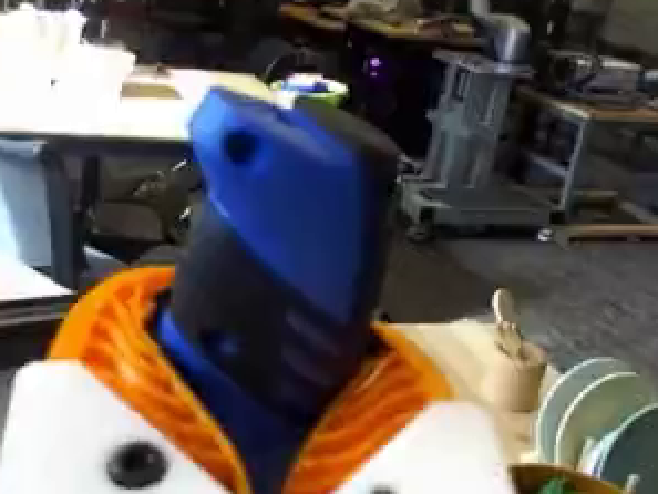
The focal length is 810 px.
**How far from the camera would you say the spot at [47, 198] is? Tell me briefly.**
Somewhere near 1.31 m.

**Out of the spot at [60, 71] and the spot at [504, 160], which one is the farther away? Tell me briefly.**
Probably the spot at [504, 160].

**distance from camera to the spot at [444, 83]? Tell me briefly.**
The camera is 4.50 m from the spot at [444, 83].

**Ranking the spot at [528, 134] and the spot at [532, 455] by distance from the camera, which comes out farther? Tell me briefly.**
The spot at [528, 134] lies farther out.

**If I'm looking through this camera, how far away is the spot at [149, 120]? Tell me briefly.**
It's roughly 2.12 m from the lens.

